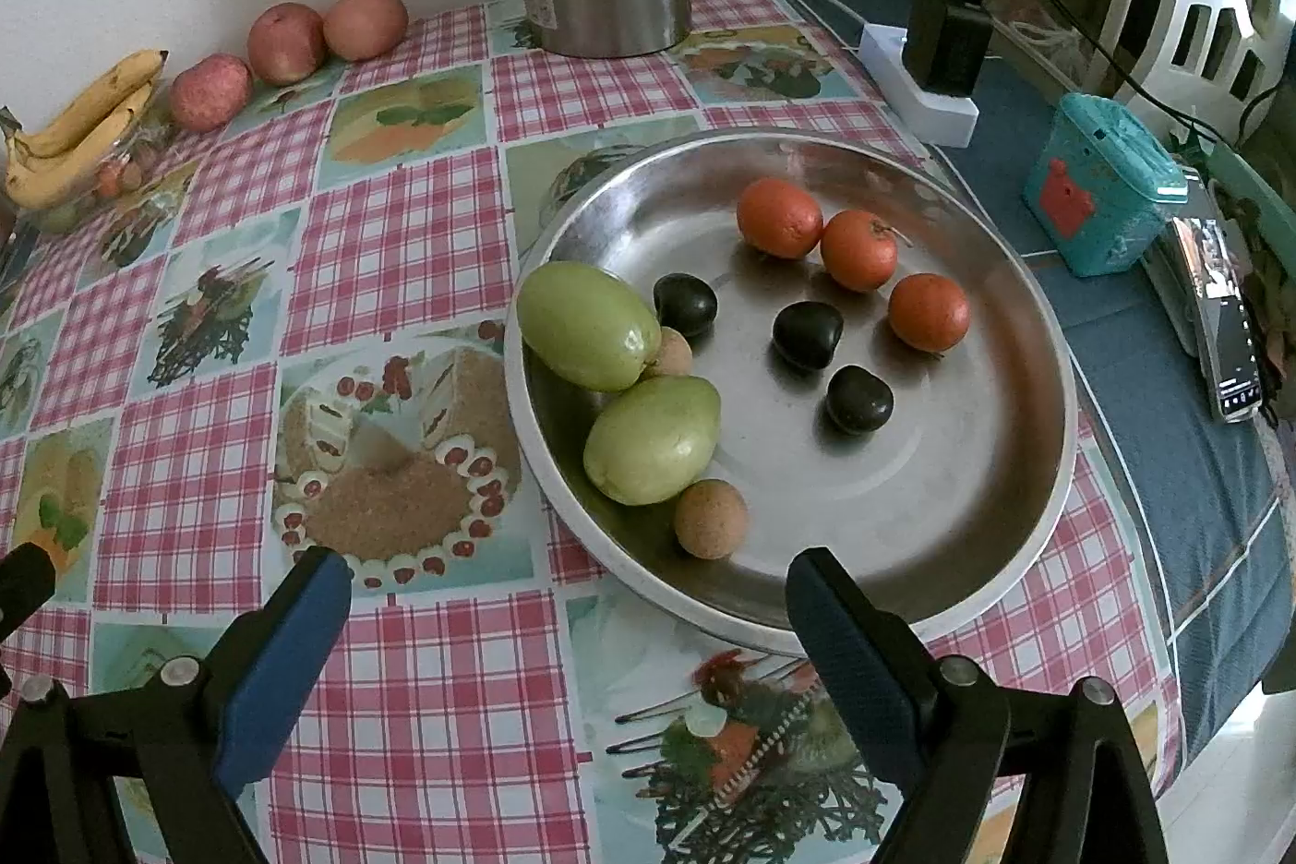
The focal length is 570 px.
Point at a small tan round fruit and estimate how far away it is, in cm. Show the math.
Pixel: (713, 518)
Endpoints: (710, 479), (710, 558)
Size in the image = 558 - 479 = 79 px
Real size ≈ 2.6 cm
Distance = focal length × real size / size in the image = 570 × 2.6 / 79 = 18.8 cm
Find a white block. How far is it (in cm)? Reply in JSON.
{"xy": [938, 117], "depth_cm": 26.1}
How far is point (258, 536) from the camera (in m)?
0.215
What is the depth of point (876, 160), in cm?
22.9
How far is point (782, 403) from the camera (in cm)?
21.3
